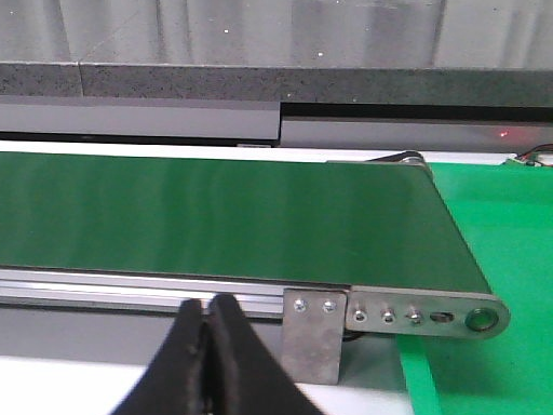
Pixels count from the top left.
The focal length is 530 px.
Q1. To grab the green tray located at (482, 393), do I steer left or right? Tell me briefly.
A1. The green tray located at (482, 393)? right.

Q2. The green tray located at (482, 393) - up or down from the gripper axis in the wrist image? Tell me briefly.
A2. Move down in the image.

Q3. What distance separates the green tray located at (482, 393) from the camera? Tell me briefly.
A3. 30.6cm or so.

